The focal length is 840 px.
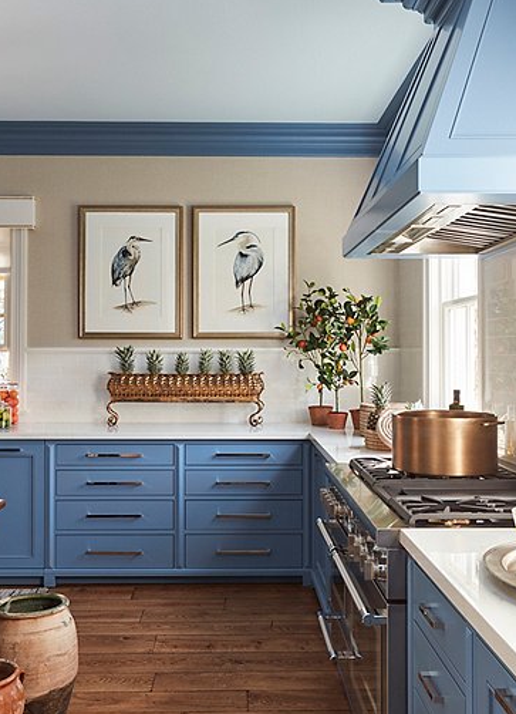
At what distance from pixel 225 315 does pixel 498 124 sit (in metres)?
3.31

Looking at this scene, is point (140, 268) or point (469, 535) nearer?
point (469, 535)

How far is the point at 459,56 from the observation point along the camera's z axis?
207 centimetres

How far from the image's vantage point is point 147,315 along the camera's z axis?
521 cm

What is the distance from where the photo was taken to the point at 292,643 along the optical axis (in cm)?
375

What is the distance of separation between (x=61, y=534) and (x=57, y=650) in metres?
1.80

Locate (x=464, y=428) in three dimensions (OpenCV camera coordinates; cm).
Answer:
(68, 24, 278)

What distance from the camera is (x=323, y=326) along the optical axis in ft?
16.3

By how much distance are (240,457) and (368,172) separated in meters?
1.97

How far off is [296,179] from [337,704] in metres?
3.19

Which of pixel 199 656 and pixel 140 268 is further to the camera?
pixel 140 268

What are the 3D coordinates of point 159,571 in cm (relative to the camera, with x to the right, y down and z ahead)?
(-54, 118, 463)

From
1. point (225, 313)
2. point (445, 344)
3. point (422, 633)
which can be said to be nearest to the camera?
point (422, 633)

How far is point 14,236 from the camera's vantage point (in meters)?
5.22

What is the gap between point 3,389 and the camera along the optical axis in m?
5.07

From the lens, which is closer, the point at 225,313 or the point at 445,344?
the point at 445,344

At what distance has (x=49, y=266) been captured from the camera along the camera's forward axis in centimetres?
523

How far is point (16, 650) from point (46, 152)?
3294mm

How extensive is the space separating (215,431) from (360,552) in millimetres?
2411

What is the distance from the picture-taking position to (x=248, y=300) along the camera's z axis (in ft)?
17.1

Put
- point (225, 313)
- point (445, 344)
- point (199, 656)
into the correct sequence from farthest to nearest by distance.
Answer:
1. point (225, 313)
2. point (445, 344)
3. point (199, 656)

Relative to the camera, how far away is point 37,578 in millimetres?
4652

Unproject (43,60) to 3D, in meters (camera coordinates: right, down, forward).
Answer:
(-1.03, -1.42, 4.01)
